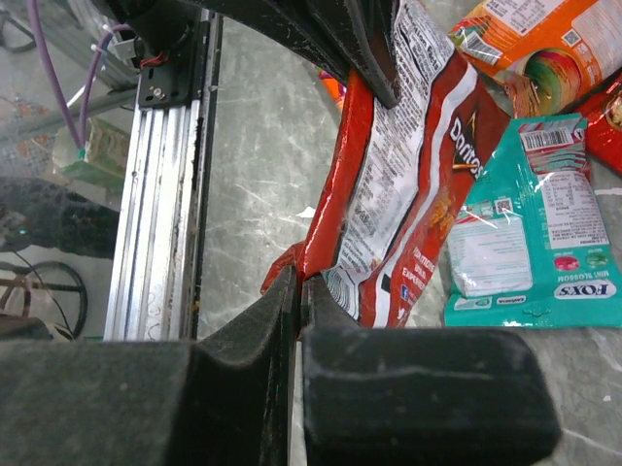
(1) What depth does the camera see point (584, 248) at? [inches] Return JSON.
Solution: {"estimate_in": 11.4}
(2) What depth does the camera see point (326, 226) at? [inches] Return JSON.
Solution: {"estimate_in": 5.4}
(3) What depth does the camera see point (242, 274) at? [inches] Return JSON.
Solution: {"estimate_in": 15.0}
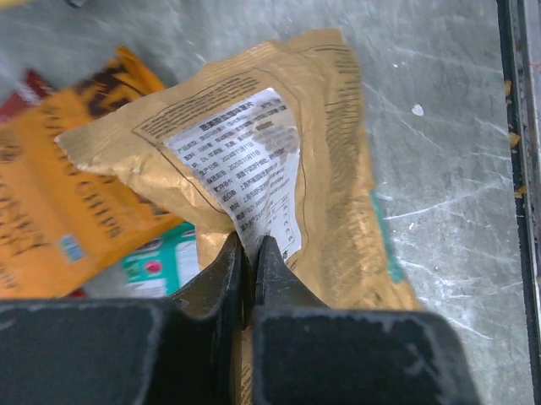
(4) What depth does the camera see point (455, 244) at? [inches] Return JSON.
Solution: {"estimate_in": 11.6}
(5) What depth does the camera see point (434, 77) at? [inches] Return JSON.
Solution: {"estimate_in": 11.3}
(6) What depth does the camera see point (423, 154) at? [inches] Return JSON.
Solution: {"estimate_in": 11.5}
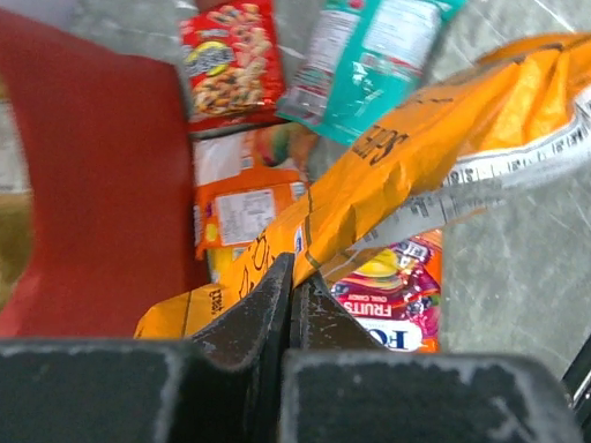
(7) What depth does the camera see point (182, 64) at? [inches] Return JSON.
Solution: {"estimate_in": 21.0}
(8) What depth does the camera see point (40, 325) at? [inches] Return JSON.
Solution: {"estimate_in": 11.7}
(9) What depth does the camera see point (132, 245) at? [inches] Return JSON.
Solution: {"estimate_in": 14.7}
